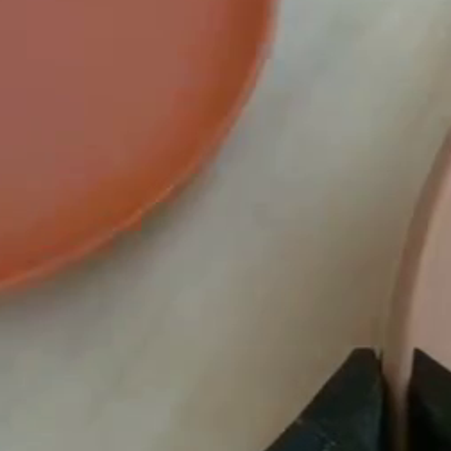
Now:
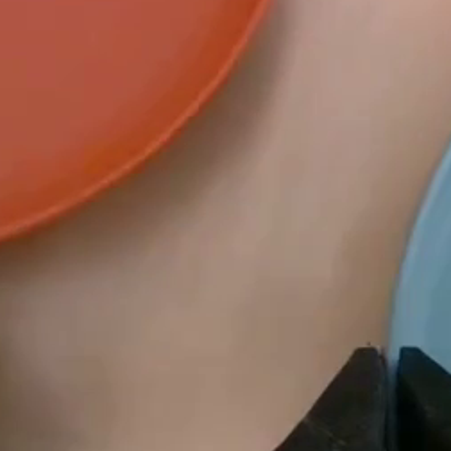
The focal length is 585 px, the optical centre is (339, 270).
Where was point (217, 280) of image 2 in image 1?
[22, 390]
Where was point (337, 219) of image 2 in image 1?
[169, 359]
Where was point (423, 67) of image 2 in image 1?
[297, 238]
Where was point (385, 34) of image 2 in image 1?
[273, 198]
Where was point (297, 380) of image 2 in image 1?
out of view
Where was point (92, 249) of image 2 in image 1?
out of view
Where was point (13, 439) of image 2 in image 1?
out of view
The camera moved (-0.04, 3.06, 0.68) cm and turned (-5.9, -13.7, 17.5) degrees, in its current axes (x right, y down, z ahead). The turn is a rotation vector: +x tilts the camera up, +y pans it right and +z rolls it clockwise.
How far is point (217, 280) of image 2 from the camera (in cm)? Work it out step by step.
In image 1: (22, 390)
Lens distortion: small
Without the rotation = (22, 390) rotated by (5.9, 13.7, -17.5) degrees = (223, 382)
Parallax in y = 382 − 280 = 102 px
Pixels from centre = 382 − 270 = 112 px
Depth = (focal length × move down − pixels from centre × move ahead) ÷ parallax = (585 × 3.06 − 112 × 0.68) ÷ 102 = (1790.1 − 76.16) ÷ 102 = 1713.94 ÷ 102 = 16.8 cm
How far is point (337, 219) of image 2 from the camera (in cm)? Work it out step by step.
In image 1: (169, 359)
Lens distortion: small
Without the rotation = (169, 359) rotated by (5.9, 13.7, -17.5) degrees = (336, 321)
Parallax in y = 321 − 219 = 102 px
Pixels from centre = 321 − 270 = 51 px
Depth = (focal length × move down − pixels from centre × move ahead) ÷ parallax = (585 × 3.06 − 51 × 0.68) ÷ 102 = (1790.1 − 34.68) ÷ 102 = 1755.42 ÷ 102 = 17.2 cm
